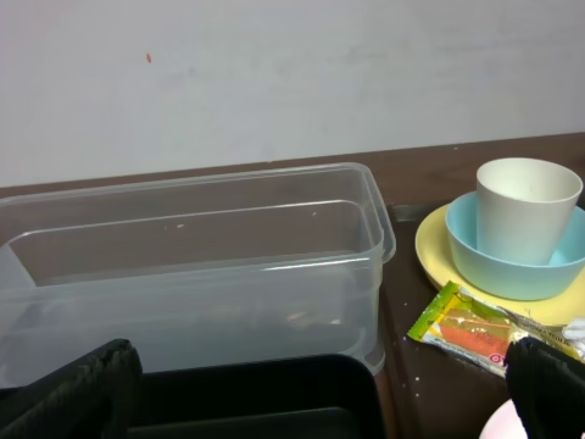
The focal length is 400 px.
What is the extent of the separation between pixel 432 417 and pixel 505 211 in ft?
0.524

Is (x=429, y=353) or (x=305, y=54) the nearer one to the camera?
(x=429, y=353)

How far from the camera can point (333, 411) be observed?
253 mm

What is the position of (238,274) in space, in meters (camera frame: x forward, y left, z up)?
(0.232, 0.031, -0.032)

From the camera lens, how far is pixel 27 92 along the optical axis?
21.37 inches

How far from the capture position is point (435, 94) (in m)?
0.546

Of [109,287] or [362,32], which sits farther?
[362,32]

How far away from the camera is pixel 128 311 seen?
251 mm

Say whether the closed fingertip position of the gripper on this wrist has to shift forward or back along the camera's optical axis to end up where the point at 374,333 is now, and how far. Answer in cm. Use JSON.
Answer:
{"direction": "forward", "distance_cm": 18.5}

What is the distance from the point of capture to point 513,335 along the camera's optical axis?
0.263 m

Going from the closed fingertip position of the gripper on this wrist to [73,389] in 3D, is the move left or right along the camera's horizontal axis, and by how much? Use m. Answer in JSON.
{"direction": "left", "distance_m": 0.049}

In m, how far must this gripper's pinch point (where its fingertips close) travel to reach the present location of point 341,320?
0.174

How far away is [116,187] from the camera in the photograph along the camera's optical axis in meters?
0.345

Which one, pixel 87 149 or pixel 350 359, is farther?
pixel 87 149

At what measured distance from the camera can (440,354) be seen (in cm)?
27.5

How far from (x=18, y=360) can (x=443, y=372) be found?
11.36 inches

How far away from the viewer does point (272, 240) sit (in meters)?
0.378

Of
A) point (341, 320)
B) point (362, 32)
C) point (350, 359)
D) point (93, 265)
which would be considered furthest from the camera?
point (362, 32)

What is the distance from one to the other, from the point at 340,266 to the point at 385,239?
3.7 cm

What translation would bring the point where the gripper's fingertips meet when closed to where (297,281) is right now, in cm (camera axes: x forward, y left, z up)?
(14.2, 0.3, -0.3)

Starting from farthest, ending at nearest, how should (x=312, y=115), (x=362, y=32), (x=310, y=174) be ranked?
(x=312, y=115) → (x=362, y=32) → (x=310, y=174)

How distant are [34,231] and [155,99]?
10.07 inches

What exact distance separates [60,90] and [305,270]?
484 mm

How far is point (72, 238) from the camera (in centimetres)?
37.2

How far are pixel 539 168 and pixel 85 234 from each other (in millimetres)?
397

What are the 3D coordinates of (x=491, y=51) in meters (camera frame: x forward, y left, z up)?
(0.515, -0.271, 0.228)

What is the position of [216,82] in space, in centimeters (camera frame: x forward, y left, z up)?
(53.7, 10.0, 18.3)
